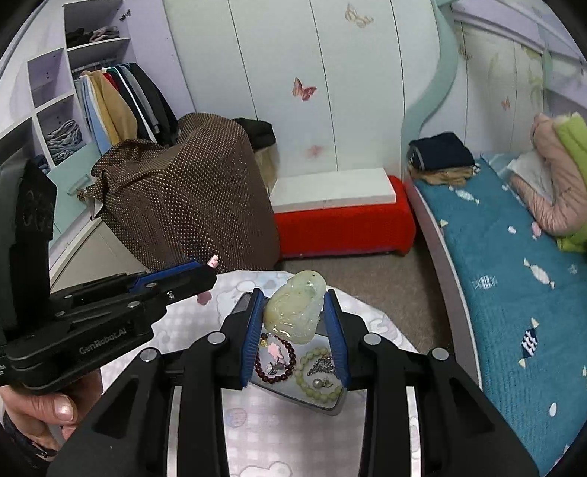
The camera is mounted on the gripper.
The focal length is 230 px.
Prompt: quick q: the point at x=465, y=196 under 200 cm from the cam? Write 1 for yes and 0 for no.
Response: 1

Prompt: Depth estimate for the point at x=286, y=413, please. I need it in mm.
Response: About 201 mm

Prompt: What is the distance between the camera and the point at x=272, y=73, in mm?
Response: About 946 mm

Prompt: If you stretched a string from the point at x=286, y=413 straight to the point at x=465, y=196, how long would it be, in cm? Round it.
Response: About 106 cm

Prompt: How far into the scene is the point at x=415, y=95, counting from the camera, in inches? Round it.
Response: About 35 in

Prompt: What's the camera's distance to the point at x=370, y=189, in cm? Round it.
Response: About 106 cm

